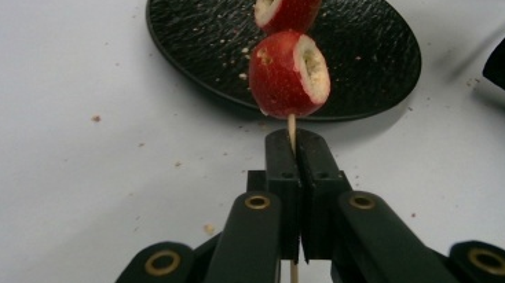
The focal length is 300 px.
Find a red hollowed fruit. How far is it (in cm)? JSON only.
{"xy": [288, 70], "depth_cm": 8.1}
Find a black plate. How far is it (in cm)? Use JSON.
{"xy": [205, 32], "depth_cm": 21.8}
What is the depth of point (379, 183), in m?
0.178
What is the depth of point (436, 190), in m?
0.181
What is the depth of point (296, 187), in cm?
7.8
